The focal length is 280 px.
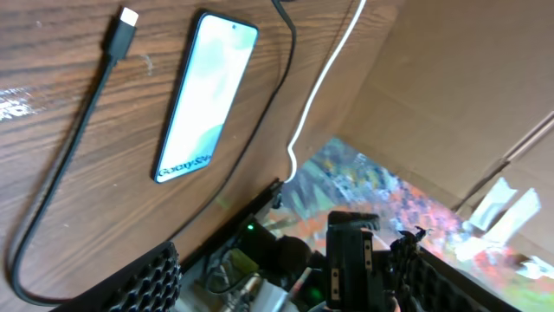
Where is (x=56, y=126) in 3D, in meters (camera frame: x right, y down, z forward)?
(-0.127, -0.018, 0.161)

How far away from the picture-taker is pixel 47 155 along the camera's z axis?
0.17 metres

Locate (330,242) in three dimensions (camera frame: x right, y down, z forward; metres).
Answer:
(0.070, 0.114, 0.374)

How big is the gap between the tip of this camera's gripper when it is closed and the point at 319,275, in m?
0.40

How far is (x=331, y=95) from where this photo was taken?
623 mm

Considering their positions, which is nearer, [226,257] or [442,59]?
[226,257]

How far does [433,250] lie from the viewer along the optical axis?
971mm

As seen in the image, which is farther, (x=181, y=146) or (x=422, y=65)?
(x=422, y=65)

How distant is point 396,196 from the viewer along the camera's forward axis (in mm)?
965

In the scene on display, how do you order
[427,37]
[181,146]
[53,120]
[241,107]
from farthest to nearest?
[427,37]
[241,107]
[181,146]
[53,120]

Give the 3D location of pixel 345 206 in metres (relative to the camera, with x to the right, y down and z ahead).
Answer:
(0.267, 0.197, 1.106)

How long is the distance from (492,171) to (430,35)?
1.320 feet

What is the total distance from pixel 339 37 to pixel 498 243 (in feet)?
2.69

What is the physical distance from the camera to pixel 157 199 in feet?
0.95

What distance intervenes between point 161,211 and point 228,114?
0.13 metres

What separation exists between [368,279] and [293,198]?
888mm

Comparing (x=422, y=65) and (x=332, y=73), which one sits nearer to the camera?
(x=332, y=73)

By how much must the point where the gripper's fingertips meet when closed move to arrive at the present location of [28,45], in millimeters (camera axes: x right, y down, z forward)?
(-115, -85, 34)

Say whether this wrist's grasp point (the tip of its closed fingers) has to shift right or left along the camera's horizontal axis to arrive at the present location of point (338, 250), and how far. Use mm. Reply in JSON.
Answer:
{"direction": "right", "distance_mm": 81}

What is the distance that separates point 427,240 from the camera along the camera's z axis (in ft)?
3.18

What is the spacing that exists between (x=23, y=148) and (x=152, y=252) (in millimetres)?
130

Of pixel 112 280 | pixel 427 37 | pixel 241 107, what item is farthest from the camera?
pixel 427 37

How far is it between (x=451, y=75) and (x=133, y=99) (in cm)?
77.6

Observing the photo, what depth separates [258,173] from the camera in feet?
1.68

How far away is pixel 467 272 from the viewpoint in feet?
3.07

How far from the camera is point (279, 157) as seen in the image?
55.9cm

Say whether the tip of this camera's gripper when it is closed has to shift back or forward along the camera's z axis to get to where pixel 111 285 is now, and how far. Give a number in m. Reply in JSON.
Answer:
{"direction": "back", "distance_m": 0.031}
